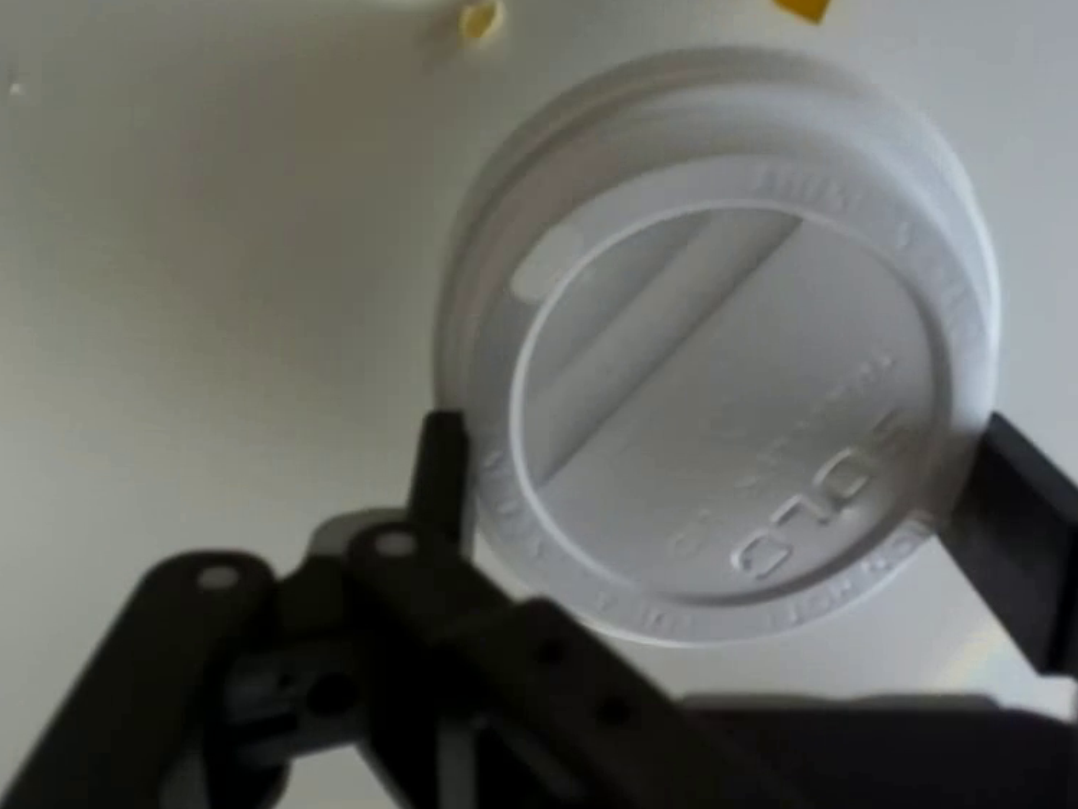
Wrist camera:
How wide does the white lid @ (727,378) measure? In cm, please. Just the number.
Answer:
8.5
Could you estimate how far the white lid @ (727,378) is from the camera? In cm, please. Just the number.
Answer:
16.0
